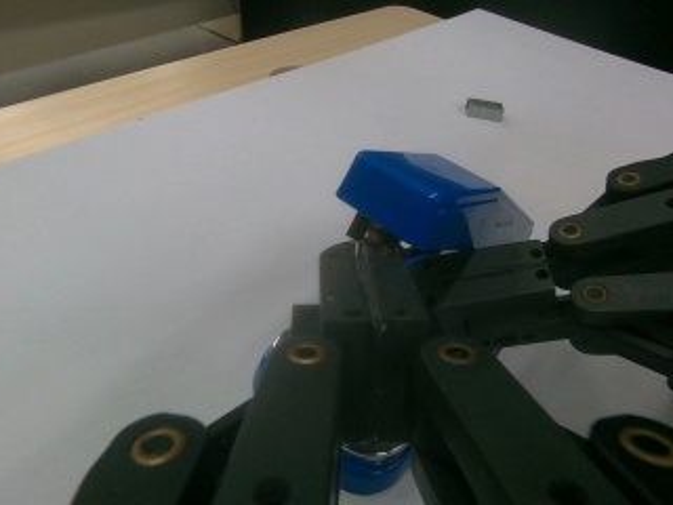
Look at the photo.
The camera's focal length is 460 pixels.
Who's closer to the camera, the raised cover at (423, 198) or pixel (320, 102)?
raised cover at (423, 198)
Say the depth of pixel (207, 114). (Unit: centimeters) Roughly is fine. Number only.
28
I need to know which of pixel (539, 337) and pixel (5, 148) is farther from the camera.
pixel (5, 148)
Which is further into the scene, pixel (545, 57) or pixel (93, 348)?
pixel (545, 57)
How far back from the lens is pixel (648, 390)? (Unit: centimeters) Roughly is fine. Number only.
18
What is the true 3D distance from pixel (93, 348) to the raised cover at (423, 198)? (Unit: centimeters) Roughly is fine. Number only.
13
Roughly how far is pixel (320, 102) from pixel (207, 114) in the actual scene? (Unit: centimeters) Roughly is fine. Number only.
8
